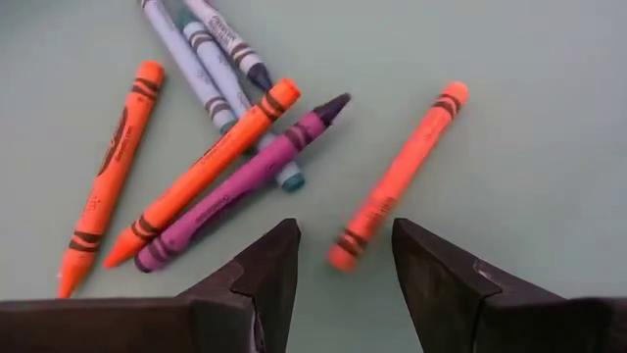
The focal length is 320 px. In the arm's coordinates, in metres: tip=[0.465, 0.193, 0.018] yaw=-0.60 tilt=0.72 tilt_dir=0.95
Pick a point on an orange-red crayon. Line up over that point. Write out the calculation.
Orange-red crayon: at (362, 226)
Where the gripper would land: (345, 235)
Error right in the image ≈ 0.006 m
Error up in the image ≈ 0.003 m
Image right, in the arm's axes = (cos(yaw), sin(yaw)) = (cos(-0.60), sin(-0.60)) = (0.825, -0.565)
Image up, in the arm's axes = (-sin(yaw), cos(yaw)) = (0.565, 0.825)
Move = error right * image right + error up * image up = 0.006 * (0.825, -0.565) + 0.003 * (0.565, 0.825) = (0.007, -0.001) m
Goal = tip + move = (0.465, 0.193) + (0.007, -0.001) = (0.472, 0.192) m
Length of the move = sqrt(0.007^2 + (-0.001)^2) = 0.007 m
Lined up already (within 0.02 m)? 0.007 < 0.02, so yes
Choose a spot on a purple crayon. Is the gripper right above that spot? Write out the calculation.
Purple crayon: at (281, 151)
Where the gripper would land: (345, 235)
Error right in the image ≈ -0.022 m
Error up in the image ≈ 0.026 m
Image right, in the arm's axes = (cos(yaw), sin(yaw)) = (cos(-0.60), sin(-0.60)) = (0.825, -0.565)
Image up, in the arm's axes = (-sin(yaw), cos(yaw)) = (0.565, 0.825)
Move = error right * image right + error up * image up = -0.022 * (0.825, -0.565) + 0.026 * (0.565, 0.825) = (-0.003, 0.034) m
Goal = tip + move = (0.465, 0.193) + (-0.003, 0.034) = (0.462, 0.227) m
Length of the move = sqrt((-0.003)^2 + 0.034^2) = 0.034 m
Lined up (within 0.02 m)? 0.034 >= 0.02, so no
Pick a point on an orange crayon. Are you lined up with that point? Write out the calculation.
Orange crayon: at (281, 96)
Where the gripper would land: (345, 235)
Error right in the image ≈ -0.022 m
Error up in the image ≈ 0.044 m
Image right, in the arm's axes = (cos(yaw), sin(yaw)) = (cos(-0.60), sin(-0.60)) = (0.825, -0.565)
Image up, in the arm's axes = (-sin(yaw), cos(yaw)) = (0.565, 0.825)
Move = error right * image right + error up * image up = -0.022 * (0.825, -0.565) + 0.044 * (0.565, 0.825) = (0.007, 0.049) m
Goal = tip + move = (0.465, 0.193) + (0.007, 0.049) = (0.472, 0.242) m
Length of the move = sqrt(0.007^2 + 0.049^2) = 0.049 m
Lined up (within 0.02 m)? 0.049 >= 0.02, so no
